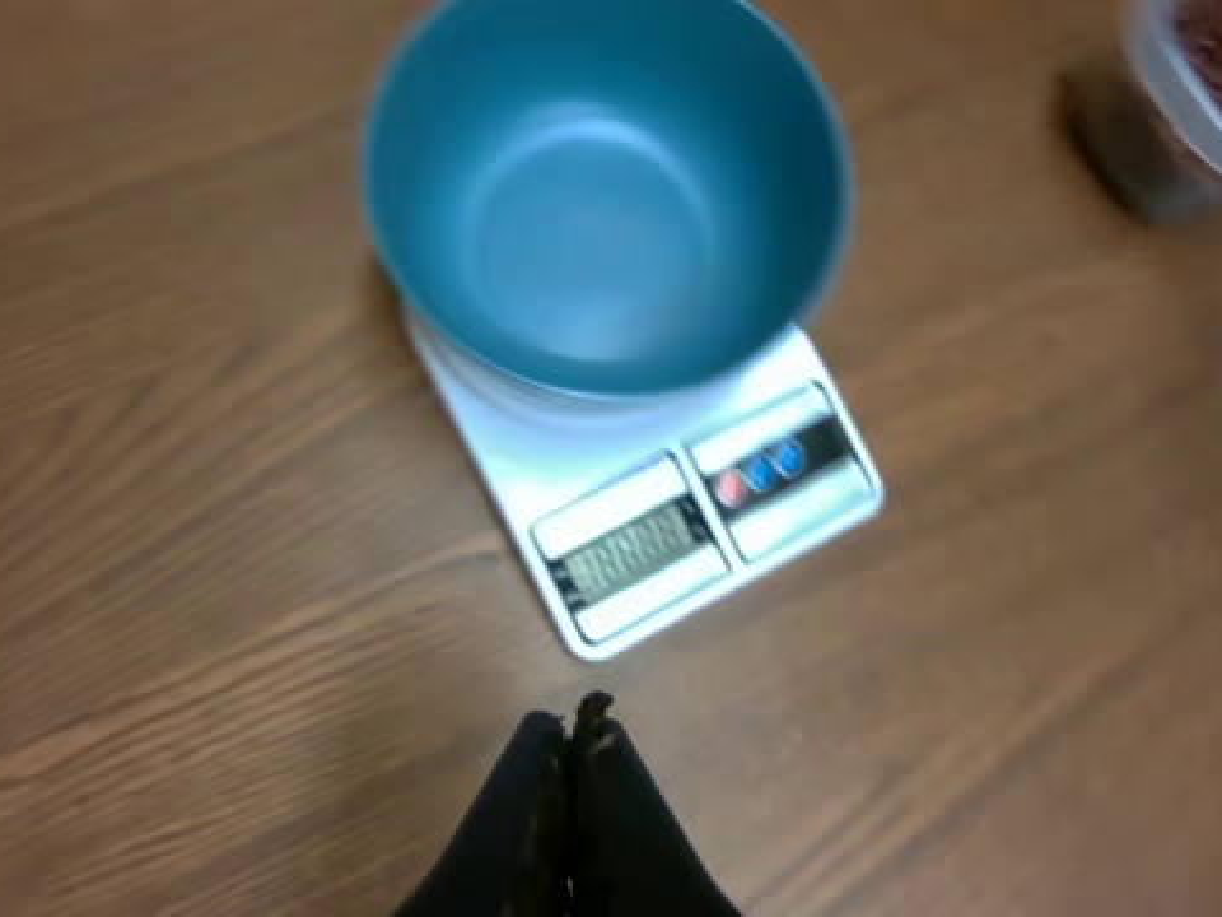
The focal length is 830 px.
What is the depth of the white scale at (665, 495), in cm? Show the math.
Physical span ≈ 14.9 cm
Edge pixels: (493, 495), (805, 339)
Apparent span = √((805 − 493)² + (495 − 339)²) = 349 px
Depth = focal length × physical span / apparent span = 830 × 14.9 / 349 = 35.4 cm
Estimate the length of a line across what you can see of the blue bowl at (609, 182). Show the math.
Physical span ≈ 16.4 cm
Edge pixels: (365, 198), (851, 198)
Apparent span = 851 − 365 = 486 px
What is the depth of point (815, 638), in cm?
35.3
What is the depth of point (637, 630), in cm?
33.1
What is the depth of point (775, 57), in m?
0.30
